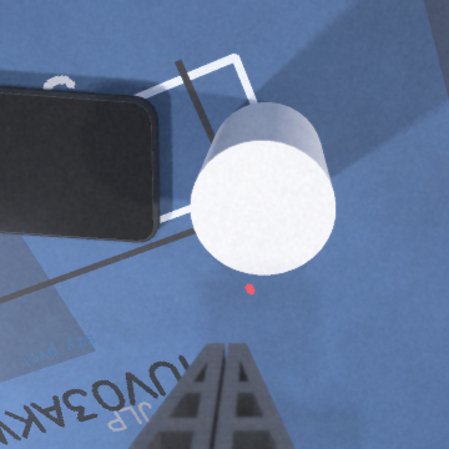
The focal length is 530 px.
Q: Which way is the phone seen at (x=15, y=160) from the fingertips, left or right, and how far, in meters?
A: Something like 0.106m left.
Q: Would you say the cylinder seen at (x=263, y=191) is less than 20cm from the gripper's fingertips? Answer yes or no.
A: Yes.
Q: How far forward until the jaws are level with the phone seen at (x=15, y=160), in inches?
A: 5.3in ahead.
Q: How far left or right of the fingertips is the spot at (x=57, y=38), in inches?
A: Looks like 3.2in left.
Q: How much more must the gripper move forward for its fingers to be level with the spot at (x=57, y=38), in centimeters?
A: Estimated 14.4cm.
